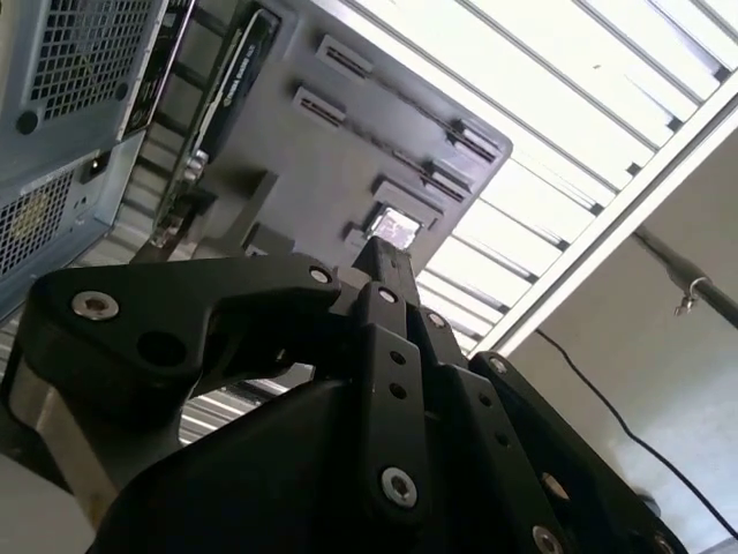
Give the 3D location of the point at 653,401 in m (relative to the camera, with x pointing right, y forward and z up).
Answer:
(0.799, 1.265, -0.349)

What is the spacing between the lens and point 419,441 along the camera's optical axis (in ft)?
0.24

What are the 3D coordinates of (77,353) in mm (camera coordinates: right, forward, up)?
(-41, 64, -11)

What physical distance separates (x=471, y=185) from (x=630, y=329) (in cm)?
88.9

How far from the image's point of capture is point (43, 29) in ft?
0.56

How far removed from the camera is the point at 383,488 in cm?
6.0

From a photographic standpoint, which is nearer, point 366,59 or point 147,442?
point 147,442

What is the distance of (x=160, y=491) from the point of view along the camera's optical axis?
5.4 centimetres

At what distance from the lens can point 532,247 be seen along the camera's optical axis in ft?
1.29

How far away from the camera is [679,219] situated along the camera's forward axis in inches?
25.41

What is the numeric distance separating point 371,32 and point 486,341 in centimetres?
29.0

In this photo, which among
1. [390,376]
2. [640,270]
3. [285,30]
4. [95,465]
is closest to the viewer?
[95,465]

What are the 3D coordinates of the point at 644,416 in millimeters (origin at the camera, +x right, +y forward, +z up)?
(815, 1335, -413)

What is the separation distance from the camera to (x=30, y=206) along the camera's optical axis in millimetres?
261

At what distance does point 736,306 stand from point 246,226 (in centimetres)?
48.1

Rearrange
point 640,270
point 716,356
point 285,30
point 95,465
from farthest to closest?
point 716,356, point 640,270, point 285,30, point 95,465

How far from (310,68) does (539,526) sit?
0.31m

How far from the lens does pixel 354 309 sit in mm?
114

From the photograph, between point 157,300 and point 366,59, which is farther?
point 366,59

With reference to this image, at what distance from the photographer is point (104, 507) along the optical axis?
60mm

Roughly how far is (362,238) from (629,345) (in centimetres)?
99.9

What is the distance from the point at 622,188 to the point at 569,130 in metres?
0.07

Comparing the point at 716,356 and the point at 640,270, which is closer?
the point at 640,270
